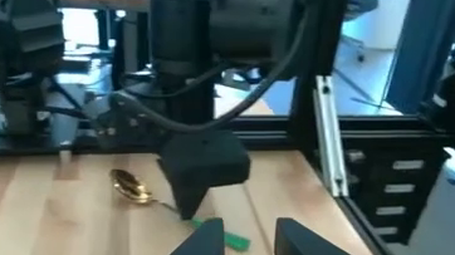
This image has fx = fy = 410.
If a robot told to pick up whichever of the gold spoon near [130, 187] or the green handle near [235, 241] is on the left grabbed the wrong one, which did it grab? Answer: the green handle
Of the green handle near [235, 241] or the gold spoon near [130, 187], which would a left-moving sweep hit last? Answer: the gold spoon
